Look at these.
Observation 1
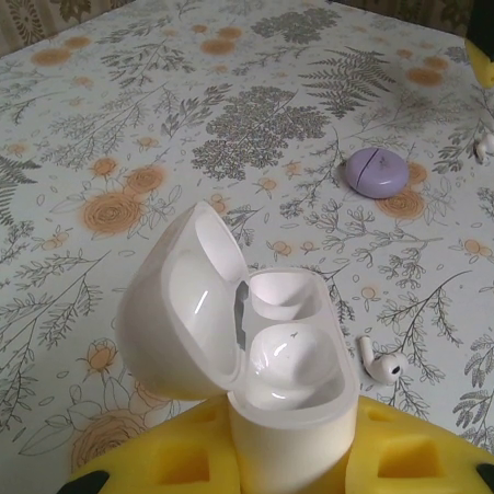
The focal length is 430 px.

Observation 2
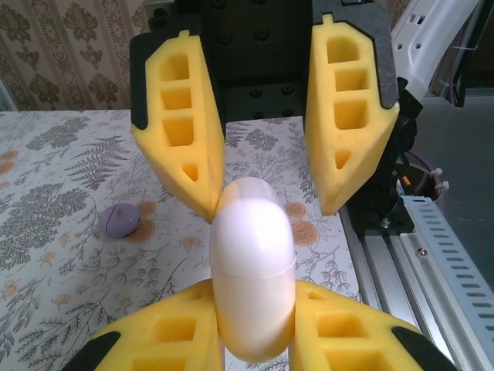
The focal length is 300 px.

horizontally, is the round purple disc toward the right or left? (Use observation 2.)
left
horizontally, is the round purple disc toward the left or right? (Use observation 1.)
right
